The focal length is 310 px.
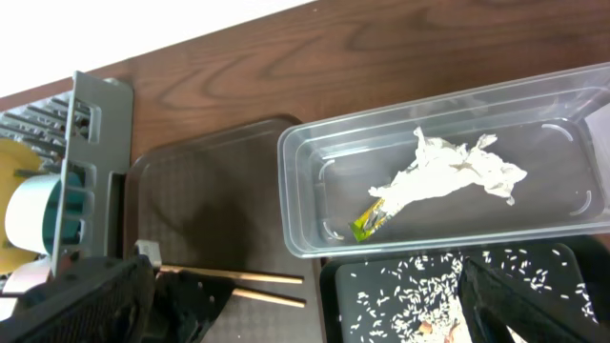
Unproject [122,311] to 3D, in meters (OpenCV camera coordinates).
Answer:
(-0.044, 0.035, 0.075)

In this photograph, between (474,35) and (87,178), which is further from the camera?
(87,178)

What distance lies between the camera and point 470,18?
0.394 meters

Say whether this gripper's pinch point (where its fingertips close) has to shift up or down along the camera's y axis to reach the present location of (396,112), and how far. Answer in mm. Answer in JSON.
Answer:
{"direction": "up", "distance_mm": 95}

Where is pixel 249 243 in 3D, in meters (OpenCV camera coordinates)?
(-0.071, 0.099, 0.417)

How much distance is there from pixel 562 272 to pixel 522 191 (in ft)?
0.278

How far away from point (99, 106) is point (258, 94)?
0.825 ft

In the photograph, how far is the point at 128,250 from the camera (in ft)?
1.538

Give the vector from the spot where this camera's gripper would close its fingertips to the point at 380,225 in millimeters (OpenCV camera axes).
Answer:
(85, 25, 239)

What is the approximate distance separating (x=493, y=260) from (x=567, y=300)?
69 mm

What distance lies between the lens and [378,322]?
34.7cm

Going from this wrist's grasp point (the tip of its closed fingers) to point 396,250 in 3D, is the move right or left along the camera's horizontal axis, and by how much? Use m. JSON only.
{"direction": "right", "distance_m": 0.091}

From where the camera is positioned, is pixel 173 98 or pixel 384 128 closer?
pixel 384 128

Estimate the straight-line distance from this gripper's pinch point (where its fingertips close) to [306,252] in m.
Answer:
0.199

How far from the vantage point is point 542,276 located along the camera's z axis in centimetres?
30.9

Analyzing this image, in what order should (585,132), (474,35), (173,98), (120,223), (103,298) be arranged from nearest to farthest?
1. (103,298)
2. (585,132)
3. (474,35)
4. (120,223)
5. (173,98)

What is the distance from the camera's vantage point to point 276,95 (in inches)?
17.92

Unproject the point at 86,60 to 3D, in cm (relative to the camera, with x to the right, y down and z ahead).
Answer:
(-40.3, -20.5, 57.1)

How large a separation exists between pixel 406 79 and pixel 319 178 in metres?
0.172

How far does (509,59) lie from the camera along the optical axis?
368 mm

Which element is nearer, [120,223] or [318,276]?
[318,276]

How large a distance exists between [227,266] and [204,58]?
33.6 centimetres

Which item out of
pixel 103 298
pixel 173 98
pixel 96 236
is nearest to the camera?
pixel 103 298

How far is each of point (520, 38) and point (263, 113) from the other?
0.341 meters

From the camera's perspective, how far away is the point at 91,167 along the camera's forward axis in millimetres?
451

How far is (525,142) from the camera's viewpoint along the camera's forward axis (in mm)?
340

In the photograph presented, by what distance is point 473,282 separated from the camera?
0.091 meters
